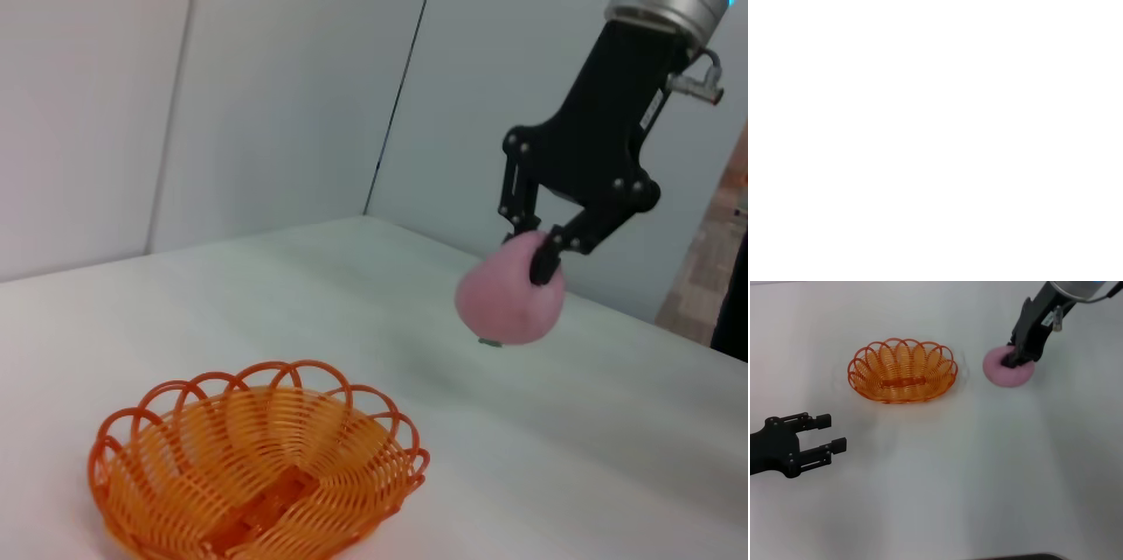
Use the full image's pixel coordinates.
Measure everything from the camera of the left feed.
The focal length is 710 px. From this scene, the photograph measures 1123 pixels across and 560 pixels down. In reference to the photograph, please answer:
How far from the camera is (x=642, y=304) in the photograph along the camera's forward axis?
83.6 cm

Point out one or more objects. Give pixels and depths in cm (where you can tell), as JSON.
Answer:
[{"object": "peach", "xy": [502, 306]}, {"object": "basket", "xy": [258, 478], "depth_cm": 33.8}]

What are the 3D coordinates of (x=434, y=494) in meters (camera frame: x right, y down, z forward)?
(0.036, 0.113, 0.382)

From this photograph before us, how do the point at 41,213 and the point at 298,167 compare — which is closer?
the point at 41,213

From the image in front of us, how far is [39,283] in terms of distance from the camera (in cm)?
49.2

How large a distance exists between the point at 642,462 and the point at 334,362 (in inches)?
8.54

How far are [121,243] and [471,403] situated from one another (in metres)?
0.30

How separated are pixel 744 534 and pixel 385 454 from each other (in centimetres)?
23.5

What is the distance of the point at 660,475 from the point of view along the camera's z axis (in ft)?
1.54

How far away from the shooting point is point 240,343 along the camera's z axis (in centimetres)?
48.8

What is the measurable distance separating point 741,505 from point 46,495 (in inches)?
16.09

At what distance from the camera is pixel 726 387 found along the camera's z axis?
26.03 inches

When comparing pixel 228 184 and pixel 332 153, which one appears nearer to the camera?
pixel 228 184

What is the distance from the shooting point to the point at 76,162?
49.2 cm

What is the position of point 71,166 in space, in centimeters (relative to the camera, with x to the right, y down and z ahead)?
(-20.1, -8.0, 48.9)

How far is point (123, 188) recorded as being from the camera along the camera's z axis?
53.8 centimetres

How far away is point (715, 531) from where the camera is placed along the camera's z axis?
0.42m

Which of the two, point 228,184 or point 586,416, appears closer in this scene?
point 586,416
